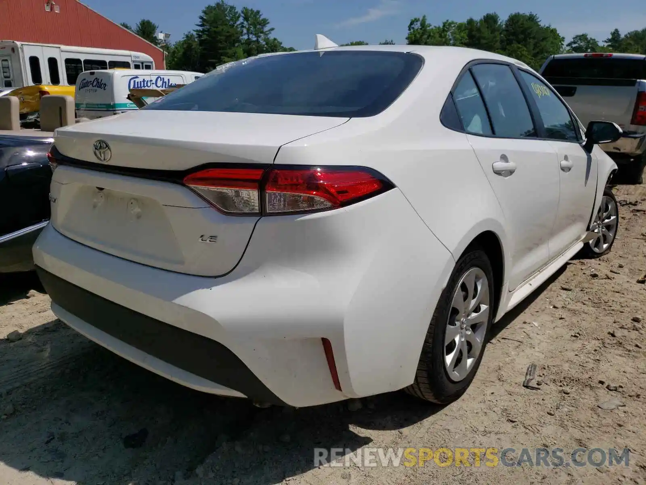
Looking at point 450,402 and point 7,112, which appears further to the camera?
point 7,112

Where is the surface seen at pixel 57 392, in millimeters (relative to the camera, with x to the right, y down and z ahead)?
(-1305, 737, 2629)

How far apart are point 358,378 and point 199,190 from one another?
85cm

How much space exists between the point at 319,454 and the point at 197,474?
0.49 m

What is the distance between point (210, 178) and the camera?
1781 mm

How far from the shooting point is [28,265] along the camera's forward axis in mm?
3506

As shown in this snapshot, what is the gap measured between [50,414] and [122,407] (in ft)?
1.03

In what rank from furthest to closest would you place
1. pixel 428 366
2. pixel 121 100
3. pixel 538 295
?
pixel 121 100 → pixel 538 295 → pixel 428 366

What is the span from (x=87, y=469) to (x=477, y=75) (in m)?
2.52

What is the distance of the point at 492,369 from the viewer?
2.89 meters

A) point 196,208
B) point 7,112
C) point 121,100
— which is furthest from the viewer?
point 121,100

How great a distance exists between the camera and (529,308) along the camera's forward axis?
146 inches

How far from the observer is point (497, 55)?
313cm

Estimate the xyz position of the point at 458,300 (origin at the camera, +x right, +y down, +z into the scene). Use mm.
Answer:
(601, 255, 2367)

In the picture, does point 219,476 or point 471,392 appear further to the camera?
point 471,392

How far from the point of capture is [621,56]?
7723mm

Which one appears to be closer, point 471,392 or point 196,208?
point 196,208

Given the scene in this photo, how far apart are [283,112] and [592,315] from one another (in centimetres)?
261

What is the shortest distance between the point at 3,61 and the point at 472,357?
22285mm

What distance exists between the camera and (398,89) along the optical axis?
7.31ft

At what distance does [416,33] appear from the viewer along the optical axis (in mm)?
63281

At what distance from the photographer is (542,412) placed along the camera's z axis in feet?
8.20

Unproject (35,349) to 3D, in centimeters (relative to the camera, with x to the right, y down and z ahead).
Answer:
(-164, 61, 306)
